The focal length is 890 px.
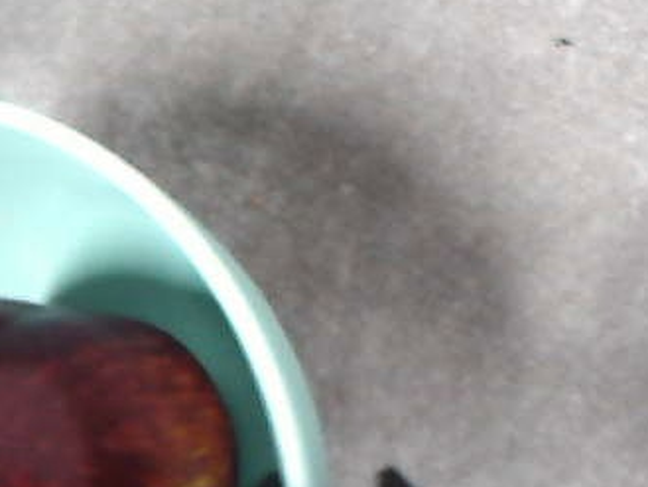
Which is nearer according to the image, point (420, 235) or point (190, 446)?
point (190, 446)

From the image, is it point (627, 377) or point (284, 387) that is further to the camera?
point (627, 377)

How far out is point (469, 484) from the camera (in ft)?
0.496

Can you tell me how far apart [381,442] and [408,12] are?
7.7 centimetres

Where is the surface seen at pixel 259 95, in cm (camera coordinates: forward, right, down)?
(16.7, -1.2, -2.8)

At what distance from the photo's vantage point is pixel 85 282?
16.3cm

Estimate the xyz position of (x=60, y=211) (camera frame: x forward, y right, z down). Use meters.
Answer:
(0.154, -0.045, -0.005)

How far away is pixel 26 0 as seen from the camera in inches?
7.18

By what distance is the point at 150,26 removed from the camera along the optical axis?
0.174m

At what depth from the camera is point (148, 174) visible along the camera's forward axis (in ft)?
0.565

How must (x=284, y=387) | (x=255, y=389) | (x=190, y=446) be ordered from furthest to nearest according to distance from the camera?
1. (x=255, y=389)
2. (x=190, y=446)
3. (x=284, y=387)

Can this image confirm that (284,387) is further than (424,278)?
No

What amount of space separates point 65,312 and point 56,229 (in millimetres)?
26

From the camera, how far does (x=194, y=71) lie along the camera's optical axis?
171 millimetres

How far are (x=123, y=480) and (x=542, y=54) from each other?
9.7 cm

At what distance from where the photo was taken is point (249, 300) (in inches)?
4.47

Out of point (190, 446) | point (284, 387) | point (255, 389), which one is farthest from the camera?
point (255, 389)

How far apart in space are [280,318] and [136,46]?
60mm

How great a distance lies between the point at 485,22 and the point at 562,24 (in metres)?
0.013

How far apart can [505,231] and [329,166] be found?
3.4cm

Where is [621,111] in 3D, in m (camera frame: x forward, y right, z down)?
(0.149, 0.049, -0.022)

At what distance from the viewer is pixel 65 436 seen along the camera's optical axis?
0.117m

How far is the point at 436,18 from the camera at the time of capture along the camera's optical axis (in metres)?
0.159
